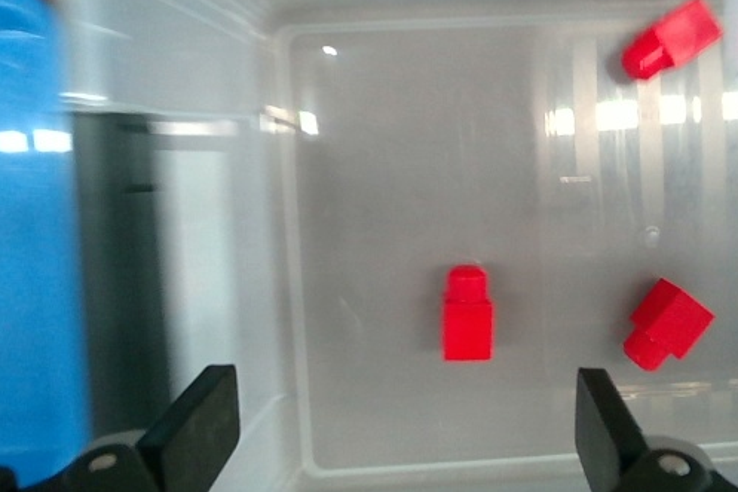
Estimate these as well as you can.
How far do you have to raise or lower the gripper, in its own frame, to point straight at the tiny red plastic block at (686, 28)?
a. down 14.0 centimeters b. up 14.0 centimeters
b.
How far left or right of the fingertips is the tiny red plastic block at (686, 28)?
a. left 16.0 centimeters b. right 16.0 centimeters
b.
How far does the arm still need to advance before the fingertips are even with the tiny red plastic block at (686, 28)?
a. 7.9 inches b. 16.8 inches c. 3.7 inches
a.
